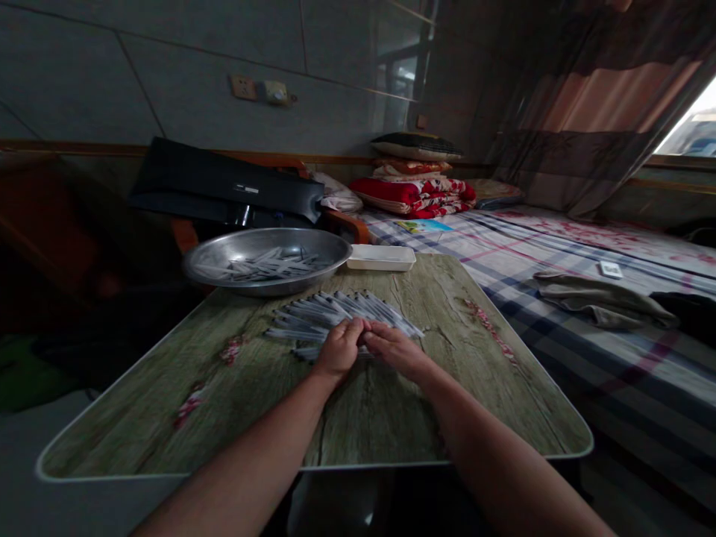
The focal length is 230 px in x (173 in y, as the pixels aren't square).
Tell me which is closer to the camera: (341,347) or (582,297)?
(341,347)

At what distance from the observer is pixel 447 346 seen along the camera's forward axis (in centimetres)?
43.1

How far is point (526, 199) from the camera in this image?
67.18 inches

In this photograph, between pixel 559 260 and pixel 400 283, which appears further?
pixel 559 260

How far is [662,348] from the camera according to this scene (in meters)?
0.452

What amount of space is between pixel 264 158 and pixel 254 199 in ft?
1.134

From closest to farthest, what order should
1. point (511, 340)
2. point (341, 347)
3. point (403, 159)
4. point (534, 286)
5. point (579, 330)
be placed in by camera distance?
1. point (341, 347)
2. point (511, 340)
3. point (579, 330)
4. point (534, 286)
5. point (403, 159)

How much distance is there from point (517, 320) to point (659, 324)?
1.112 ft

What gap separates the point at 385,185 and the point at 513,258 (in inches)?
30.19

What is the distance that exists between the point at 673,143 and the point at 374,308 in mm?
4992

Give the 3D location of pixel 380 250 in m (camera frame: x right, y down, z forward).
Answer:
(0.076, -0.080, 0.757)

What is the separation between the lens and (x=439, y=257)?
78.2cm

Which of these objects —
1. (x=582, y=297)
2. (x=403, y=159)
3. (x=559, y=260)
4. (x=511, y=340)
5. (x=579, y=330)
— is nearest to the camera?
(x=511, y=340)

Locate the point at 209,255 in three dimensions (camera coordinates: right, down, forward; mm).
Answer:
(-365, -45, 627)

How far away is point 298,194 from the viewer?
1.156m

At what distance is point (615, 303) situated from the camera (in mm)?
519

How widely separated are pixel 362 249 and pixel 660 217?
6.927ft

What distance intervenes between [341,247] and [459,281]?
0.369 m

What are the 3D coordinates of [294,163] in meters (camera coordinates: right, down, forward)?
(-0.332, -0.746, 1.273)

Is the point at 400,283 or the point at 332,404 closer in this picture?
the point at 332,404

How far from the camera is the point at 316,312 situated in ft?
1.660

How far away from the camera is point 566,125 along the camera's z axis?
55.22 inches

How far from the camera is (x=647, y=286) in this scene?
0.675 metres
